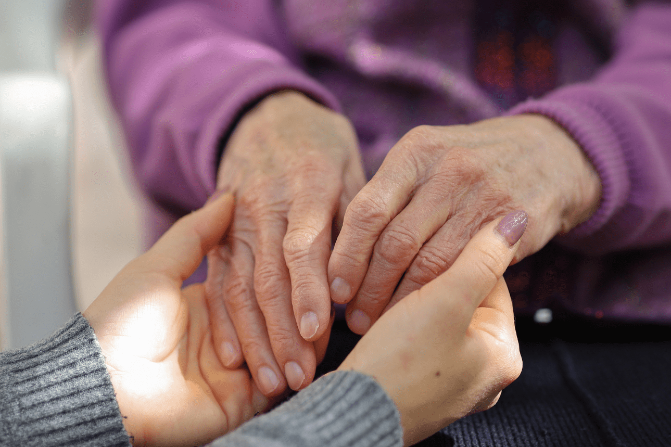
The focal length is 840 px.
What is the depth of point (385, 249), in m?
0.404
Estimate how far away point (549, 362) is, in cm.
47.5
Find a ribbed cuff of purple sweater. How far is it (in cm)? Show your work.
Location: (597, 150)
Opposite edges: (569, 88), (613, 234)
Size in pixels = √((613 − 569)² + (234 − 88)²) = 152 px
Actual size ≈ 8.5 cm
Distance = focal length × actual size / size in pixels = 840 × 8.5 / 152 = 47.0 cm
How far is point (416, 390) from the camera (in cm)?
35.4
